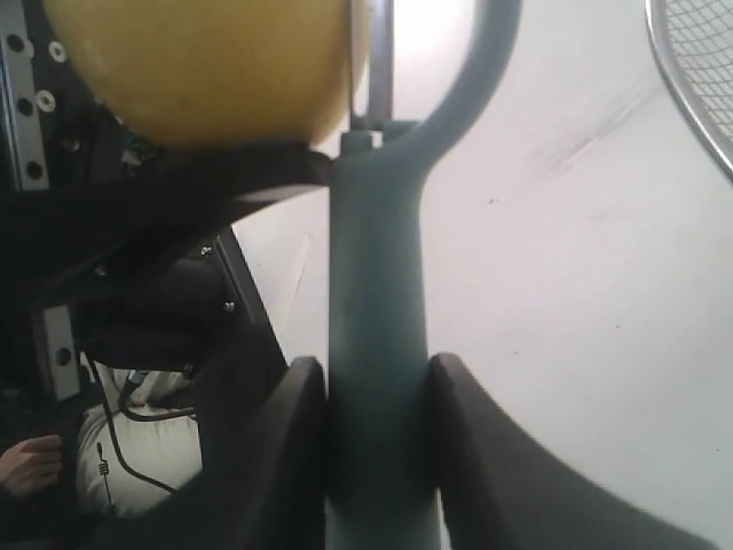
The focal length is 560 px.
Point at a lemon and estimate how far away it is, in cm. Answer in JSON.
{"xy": [205, 64], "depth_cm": 8.8}
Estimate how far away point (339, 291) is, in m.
0.10
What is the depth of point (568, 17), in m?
0.30
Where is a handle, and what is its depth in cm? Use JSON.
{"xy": [376, 344], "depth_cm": 9.9}
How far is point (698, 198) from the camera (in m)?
0.23
